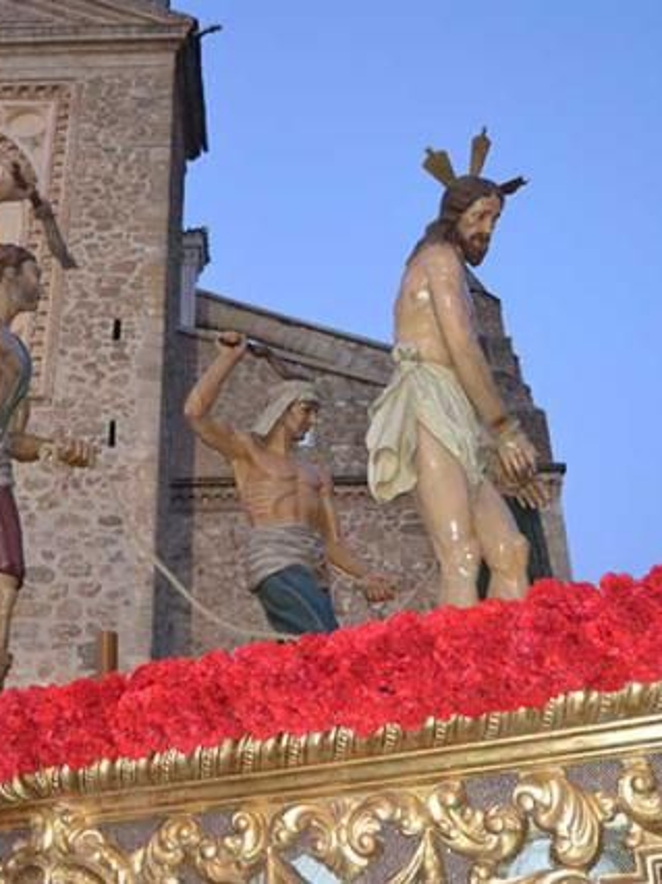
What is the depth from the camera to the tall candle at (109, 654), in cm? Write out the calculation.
Edges: (108, 629), (107, 673)
Actual size parallel to the image plane ≈ 15.9 cm
Apparent size = √((108 - 107)² + (673 - 629)²) = 44 px
Focal length ≈ 1060 px
Distance from the camera = focal length × actual size / apparent size = 1060 × 15.9 / 44 = 383.0 cm
